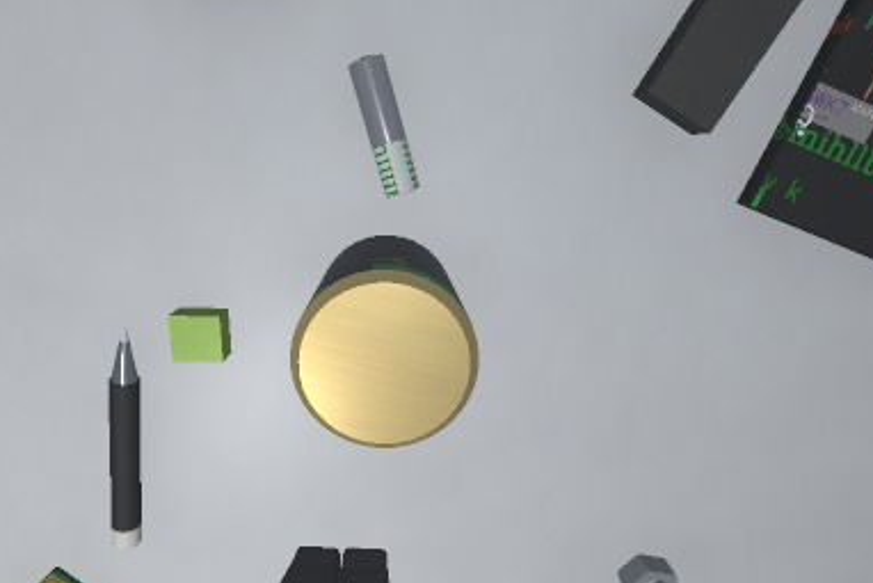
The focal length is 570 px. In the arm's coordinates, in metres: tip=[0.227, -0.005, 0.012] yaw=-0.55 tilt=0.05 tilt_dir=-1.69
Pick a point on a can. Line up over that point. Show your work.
Can: pixel (385, 346)
Where the gripper would land: (364, 375)
Error right in the picture ≈ 0.008 m
Error up in the picture ≈ 0.012 m
Picture right, in the arm's axes = (cos(yaw), sin(yaw)) = (cos(-0.55), sin(-0.55)) = (0.853, -0.523)
Picture up, in the arm's axes = (-sin(yaw), cos(yaw)) = (0.523, 0.853)
Move = error right × picture right + error up × picture up = 0.008 × (0.853, -0.523) + 0.012 × (0.523, 0.853) = (0.013, 0.006) m
Goal = tip + move = (0.227, -0.005) + (0.013, 0.006) = (0.240, 0.001) m
Length of the move = √(0.013² + 0.006²) = 0.014 m
Lined up already (within 0.02 m)? 0.014 < 0.02, so yes
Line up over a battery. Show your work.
Battery: pixel (385, 124)
Where the gripper would land: (364, 375)
Error right in the picture ≈ 0.005 m
Error up in the picture ≈ 0.096 m
Picture right, in the arm's axes = (cos(yaw), sin(yaw)) = (cos(-0.55), sin(-0.55)) = (0.853, -0.523)
Picture up, in the arm's axes = (-sin(yaw), cos(yaw)) = (0.523, 0.853)
Move = error right × picture right + error up × picture up = 0.005 × (0.853, -0.523) + 0.096 × (0.523, 0.853) = (0.054, 0.079) m
Goal = tip + move = (0.227, -0.005) + (0.054, 0.079) = (0.281, 0.074) m
Length of the move = √(0.054² + 0.079²) = 0.096 m
Lined up already (within 0.02 m)? 0.096 ≥ 0.02, so no
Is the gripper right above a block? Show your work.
Block: pixel (199, 334)
Where the gripper would land: (364, 375)
Error right in the picture ≈ -0.094 m
Error up in the picture ≈ -0.014 m (as if seen from straight overhead; perspective puts the point's pixel above the landing spot)
Picture right, in the arm's axes = (cos(yaw), sin(yaw)) = (cos(-0.55), sin(-0.55)) = (0.853, -0.523)
Picture up, in the arm's axes = (-sin(yaw), cos(yaw)) = (0.523, 0.853)
Move = error right × picture right + error up × picture up = -0.094 × (0.853, -0.523) + (-0.014) × (0.523, 0.853) = (-0.088, 0.037) m
Goal = tip + move = (0.227, -0.005) + (-0.088, 0.037) = (0.139, 0.032) m
Length of the move = √((-0.088)² + 0.037²) = 0.095 m
Lined up (within 0.02 m)? 0.095 ≥ 0.02, so no
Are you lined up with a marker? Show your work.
Marker: pixel (124, 449)
Where the gripper would land: (364, 375)
Error right in the picture ≈ -0.145 m
Error up in the picture ≈ -0.085 m
Picture right, in the arm's axes = (cos(yaw), sin(yaw)) = (cos(-0.55), sin(-0.55)) = (0.853, -0.523)
Picture up, in the arm's axes = (-sin(yaw), cos(yaw)) = (0.523, 0.853)
Move = error right × picture right + error up × picture up = -0.145 × (0.853, -0.523) + (-0.085) × (0.523, 0.853) = (-0.168, 0.003) m
Goal = tip + move = (0.227, -0.005) + (-0.168, 0.003) = (0.059, -0.002) m
Length of the move = √((-0.168)² + 0.003²) = 0.168 m
Lined up (within 0.02 m)? 0.168 ≥ 0.02, so no
